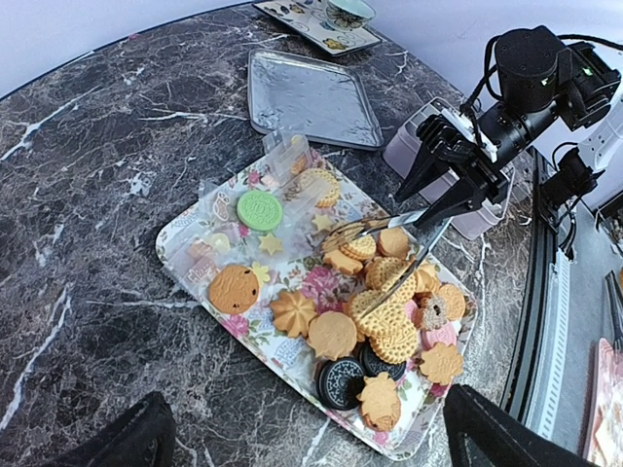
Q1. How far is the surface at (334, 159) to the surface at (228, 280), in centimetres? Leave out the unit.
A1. 21.3

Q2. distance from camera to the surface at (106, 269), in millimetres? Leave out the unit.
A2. 247

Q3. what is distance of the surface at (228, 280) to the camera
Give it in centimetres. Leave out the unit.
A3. 27.0

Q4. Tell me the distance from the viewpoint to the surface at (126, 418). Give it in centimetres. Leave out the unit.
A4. 7.1

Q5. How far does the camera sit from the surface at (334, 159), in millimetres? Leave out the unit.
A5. 405

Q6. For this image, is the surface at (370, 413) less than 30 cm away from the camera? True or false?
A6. True

